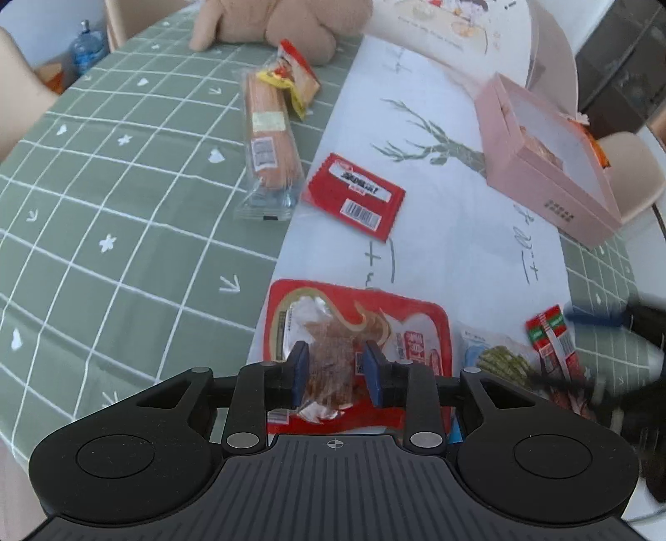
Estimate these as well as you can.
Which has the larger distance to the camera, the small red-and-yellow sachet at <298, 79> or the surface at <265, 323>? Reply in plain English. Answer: Between the small red-and-yellow sachet at <298, 79> and the surface at <265, 323>, the greater distance from the camera belongs to the small red-and-yellow sachet at <298, 79>.
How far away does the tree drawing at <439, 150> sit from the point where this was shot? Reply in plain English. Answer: The z-distance from the camera to the tree drawing at <439, 150> is 301 mm.
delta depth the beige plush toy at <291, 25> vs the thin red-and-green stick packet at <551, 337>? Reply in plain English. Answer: Along the depth axis, the beige plush toy at <291, 25> lies beyond the thin red-and-green stick packet at <551, 337> by 42 mm.
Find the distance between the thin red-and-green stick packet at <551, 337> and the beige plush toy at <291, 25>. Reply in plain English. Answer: Taking depth into account, the thin red-and-green stick packet at <551, 337> and the beige plush toy at <291, 25> are 432 mm apart.
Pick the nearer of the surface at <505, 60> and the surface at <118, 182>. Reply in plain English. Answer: Between the surface at <118, 182> and the surface at <505, 60>, the nearer to the camera turns out to be the surface at <118, 182>.
